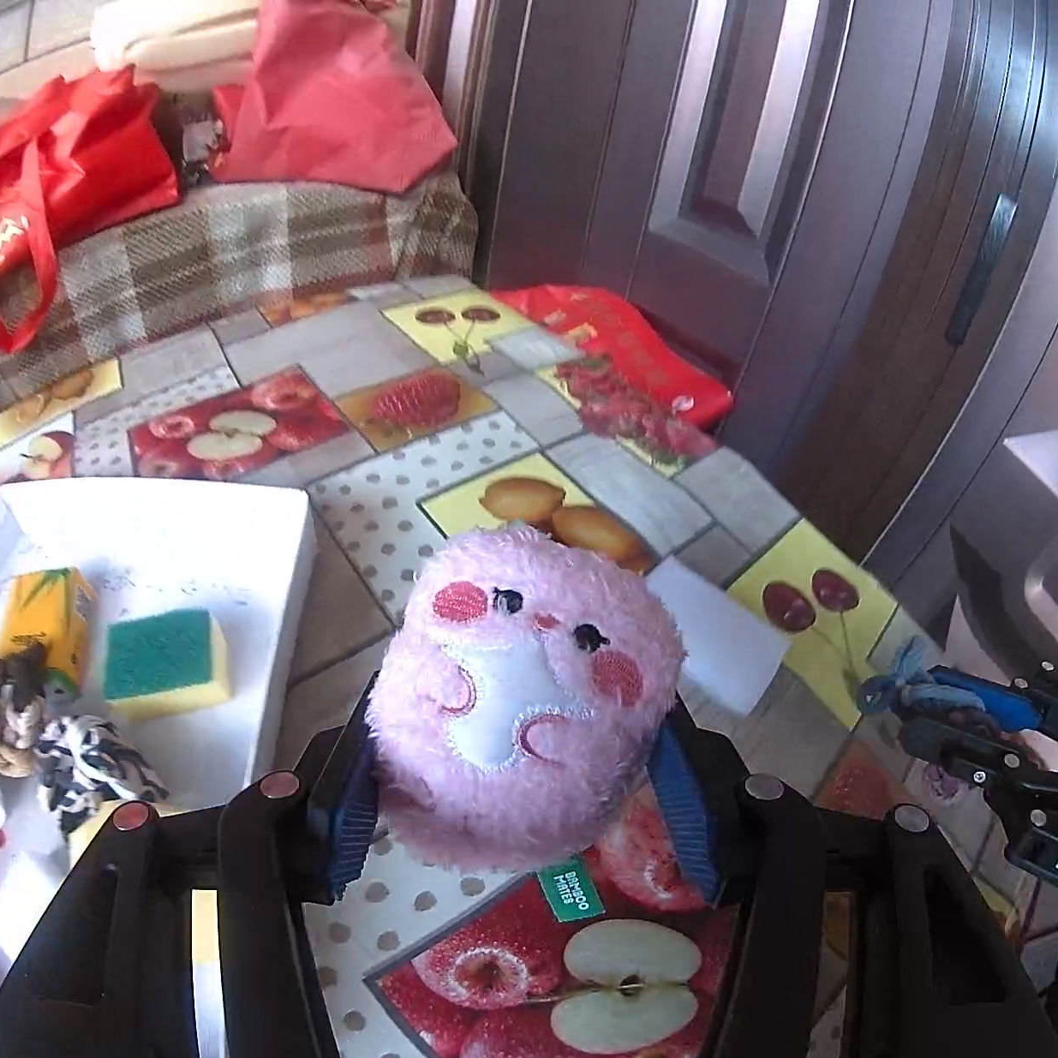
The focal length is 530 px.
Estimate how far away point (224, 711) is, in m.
0.212
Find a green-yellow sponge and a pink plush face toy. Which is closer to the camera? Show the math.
Green-yellow sponge: at (165, 663), depth: about 19.4 cm
Pink plush face toy: at (527, 682), depth: about 8.8 cm
Depths: 8.8 < 19.4
Closer to the camera: pink plush face toy
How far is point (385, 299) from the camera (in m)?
0.499
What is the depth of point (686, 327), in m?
0.660
